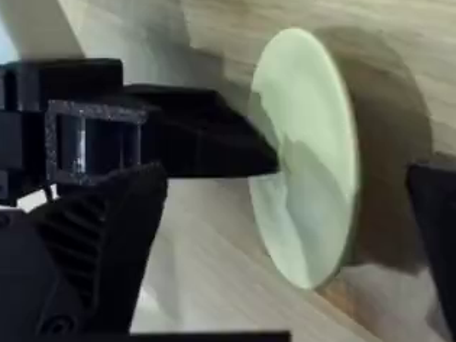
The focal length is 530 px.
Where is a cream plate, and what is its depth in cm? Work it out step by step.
Location: (300, 110)
Edge pixels: (300, 29), (309, 287)
Apparent size = √((309 - 300)² + (287 - 29)²) = 258 px
Physical size ≈ 11.0 cm
Distance from the camera = focal length × physical size / apparent size = 530 × 11.0 / 258 = 22.6 cm
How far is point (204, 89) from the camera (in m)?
0.305
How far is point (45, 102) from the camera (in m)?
0.235
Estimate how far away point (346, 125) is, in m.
0.192
